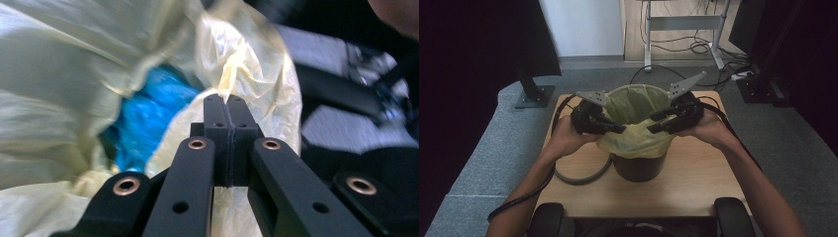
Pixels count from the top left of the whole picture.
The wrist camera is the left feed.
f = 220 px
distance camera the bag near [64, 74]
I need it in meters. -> ~0.228 meters
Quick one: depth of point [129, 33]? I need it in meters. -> ~0.247 meters
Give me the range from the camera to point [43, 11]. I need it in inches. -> ~7.6 inches
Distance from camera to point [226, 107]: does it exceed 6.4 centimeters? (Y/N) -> Y
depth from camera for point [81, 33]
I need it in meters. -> ~0.220 meters
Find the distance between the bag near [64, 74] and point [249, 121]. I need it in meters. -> ~0.224 meters
